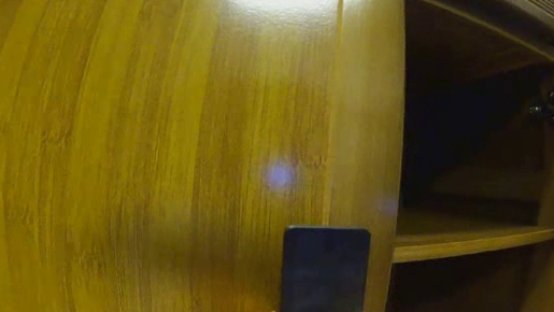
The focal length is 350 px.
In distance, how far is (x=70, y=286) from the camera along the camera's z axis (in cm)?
13.1

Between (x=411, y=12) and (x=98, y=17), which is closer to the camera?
(x=98, y=17)

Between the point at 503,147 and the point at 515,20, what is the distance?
0.188 meters

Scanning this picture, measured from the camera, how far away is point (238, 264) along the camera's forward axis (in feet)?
0.472

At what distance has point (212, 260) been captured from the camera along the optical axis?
0.143 m

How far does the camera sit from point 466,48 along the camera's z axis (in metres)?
0.294

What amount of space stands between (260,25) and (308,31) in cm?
2.3

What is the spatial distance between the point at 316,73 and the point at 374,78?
28 millimetres

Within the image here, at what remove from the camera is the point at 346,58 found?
0.503 ft

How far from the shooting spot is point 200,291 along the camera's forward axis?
0.142 m

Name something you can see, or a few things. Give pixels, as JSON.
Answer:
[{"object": "shelf", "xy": [465, 237]}]

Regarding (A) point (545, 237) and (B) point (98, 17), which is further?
(A) point (545, 237)

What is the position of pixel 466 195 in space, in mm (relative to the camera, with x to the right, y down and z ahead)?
(252, 60, 408)

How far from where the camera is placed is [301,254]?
118 mm

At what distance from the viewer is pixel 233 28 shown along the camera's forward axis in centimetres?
14.8

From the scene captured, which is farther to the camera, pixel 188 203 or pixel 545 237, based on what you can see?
pixel 545 237

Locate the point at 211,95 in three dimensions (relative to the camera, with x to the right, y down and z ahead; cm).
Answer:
(-2.9, -3.0, 14.7)

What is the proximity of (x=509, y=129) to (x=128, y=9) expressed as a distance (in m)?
0.404
